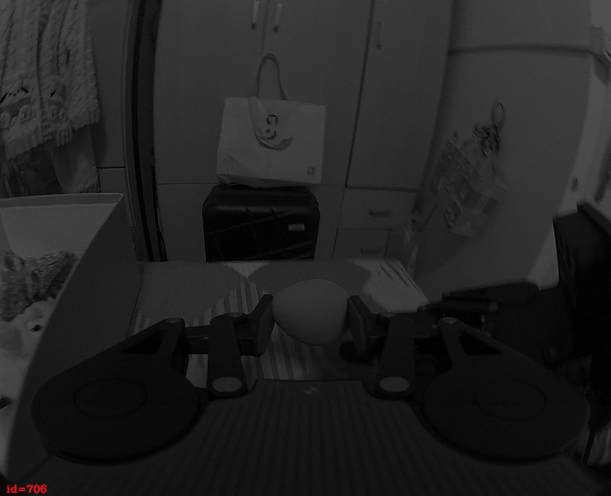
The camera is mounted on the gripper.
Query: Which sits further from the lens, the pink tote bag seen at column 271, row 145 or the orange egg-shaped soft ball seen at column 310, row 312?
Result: the pink tote bag
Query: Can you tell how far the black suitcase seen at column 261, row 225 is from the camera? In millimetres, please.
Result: 812 mm
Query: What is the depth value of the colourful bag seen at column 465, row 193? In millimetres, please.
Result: 717 mm
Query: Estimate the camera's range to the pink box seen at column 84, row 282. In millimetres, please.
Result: 143 mm
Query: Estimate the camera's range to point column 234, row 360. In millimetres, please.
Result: 74 mm
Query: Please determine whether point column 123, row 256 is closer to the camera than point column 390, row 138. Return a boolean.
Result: true
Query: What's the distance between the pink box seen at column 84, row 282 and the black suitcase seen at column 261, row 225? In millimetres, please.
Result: 671 mm
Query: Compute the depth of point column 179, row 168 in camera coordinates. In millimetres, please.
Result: 889 mm
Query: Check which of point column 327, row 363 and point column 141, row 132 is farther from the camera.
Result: point column 141, row 132
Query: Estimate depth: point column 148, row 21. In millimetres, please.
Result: 756 mm
